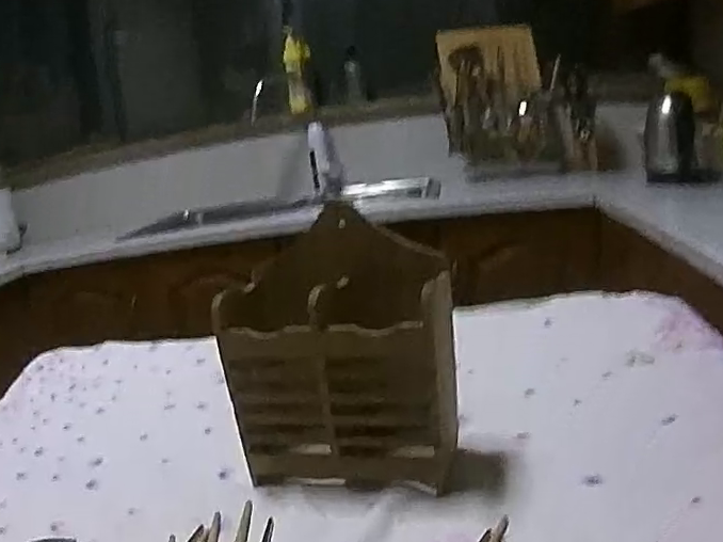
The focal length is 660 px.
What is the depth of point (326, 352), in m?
0.40
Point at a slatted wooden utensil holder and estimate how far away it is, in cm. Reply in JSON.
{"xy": [335, 346], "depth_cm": 39.9}
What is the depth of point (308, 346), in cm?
40.4
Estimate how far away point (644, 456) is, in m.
0.41
